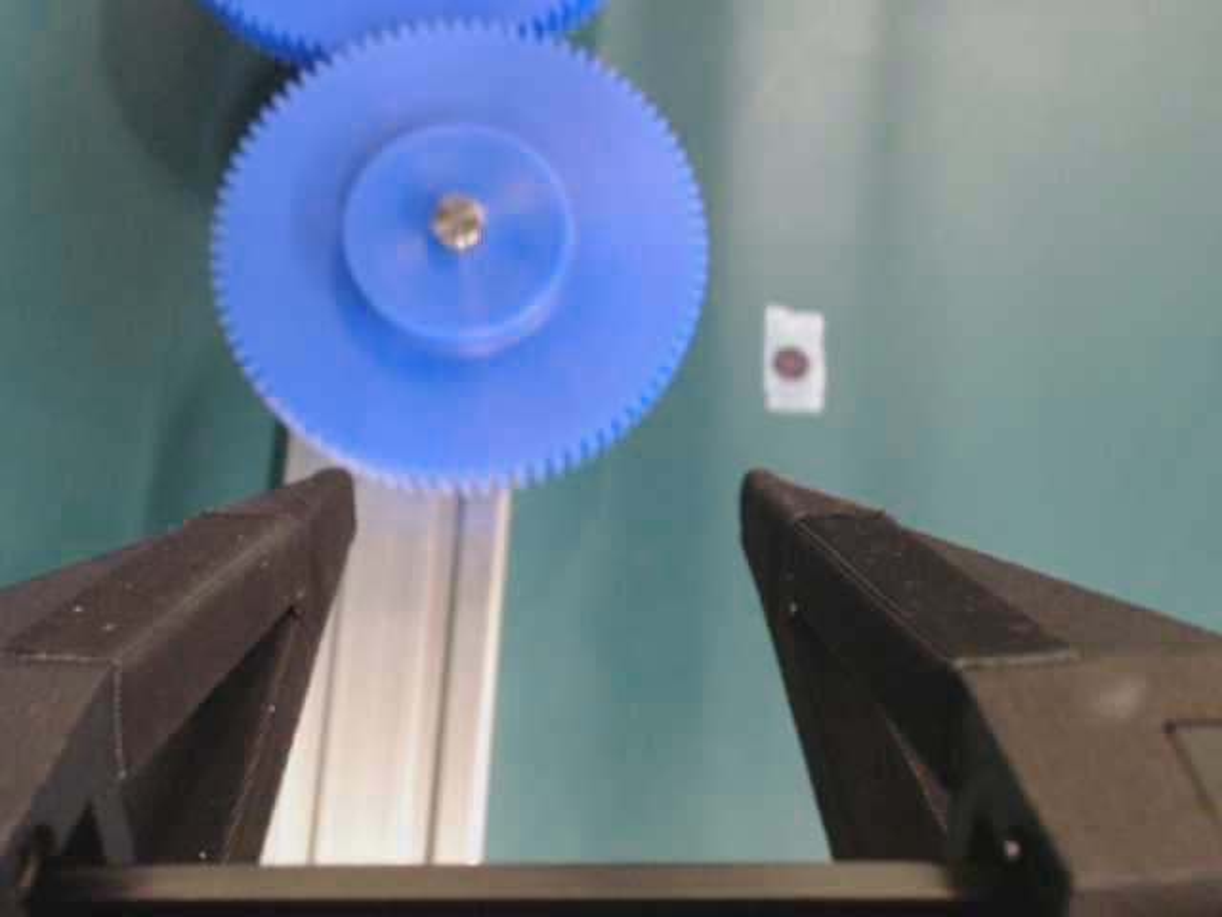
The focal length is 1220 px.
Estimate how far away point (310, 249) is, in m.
0.299
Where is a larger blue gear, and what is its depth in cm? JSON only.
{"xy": [440, 367], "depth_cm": 29.4}
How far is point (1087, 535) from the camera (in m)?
0.361
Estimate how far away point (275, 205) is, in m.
0.302
